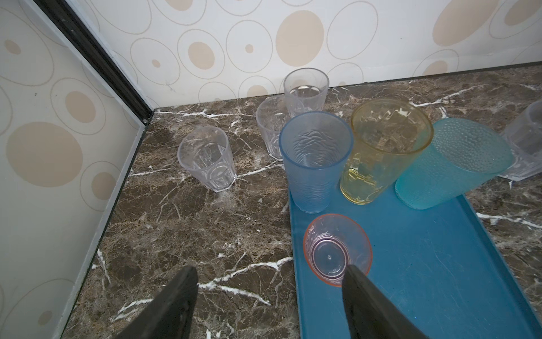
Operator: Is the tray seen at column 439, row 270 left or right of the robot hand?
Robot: To grasp the tray seen at column 439, row 270, the jaws have to slide right.
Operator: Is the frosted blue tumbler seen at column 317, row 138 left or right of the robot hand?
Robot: To grasp the frosted blue tumbler seen at column 317, row 138, the jaws have to slide right.
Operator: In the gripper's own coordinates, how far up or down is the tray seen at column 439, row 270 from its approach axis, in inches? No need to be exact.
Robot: The up/down move of the end effector in its own frame that lines it up with the tray seen at column 439, row 270 is 5 in down.
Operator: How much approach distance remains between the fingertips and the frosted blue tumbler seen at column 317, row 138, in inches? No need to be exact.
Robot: To be level with the frosted blue tumbler seen at column 317, row 138, the gripper must still advance 7 in.
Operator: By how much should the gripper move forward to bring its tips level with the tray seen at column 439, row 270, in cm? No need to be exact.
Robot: The remaining forward travel before the fingers are even with the tray seen at column 439, row 270 is 11 cm.
